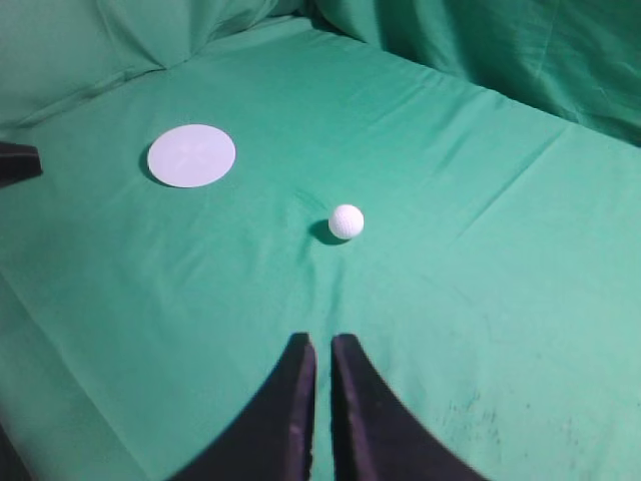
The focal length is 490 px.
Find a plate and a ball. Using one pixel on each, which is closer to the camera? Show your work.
Plate: pixel (191, 154), depth ≈ 68.8 cm
Ball: pixel (348, 221), depth ≈ 54.4 cm
Depths: 54.4 < 68.8
Answer: ball
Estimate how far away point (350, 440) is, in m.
0.079
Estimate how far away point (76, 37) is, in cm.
74.2
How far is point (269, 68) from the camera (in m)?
0.855
